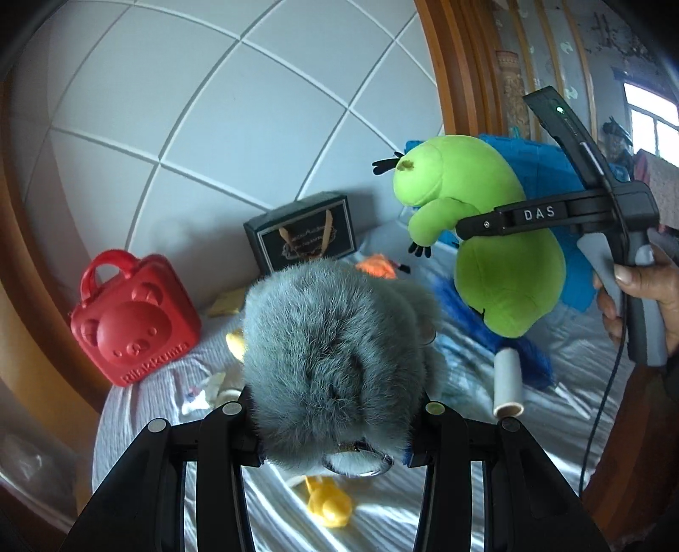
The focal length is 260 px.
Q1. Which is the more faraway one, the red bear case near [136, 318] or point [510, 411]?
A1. red bear case near [136, 318]

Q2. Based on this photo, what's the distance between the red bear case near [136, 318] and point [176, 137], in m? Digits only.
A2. 0.463

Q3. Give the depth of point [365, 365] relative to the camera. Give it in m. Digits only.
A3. 0.072

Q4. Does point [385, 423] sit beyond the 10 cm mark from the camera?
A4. nope

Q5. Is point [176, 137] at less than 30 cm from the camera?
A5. nope

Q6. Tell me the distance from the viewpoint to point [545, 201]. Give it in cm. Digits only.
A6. 11.2

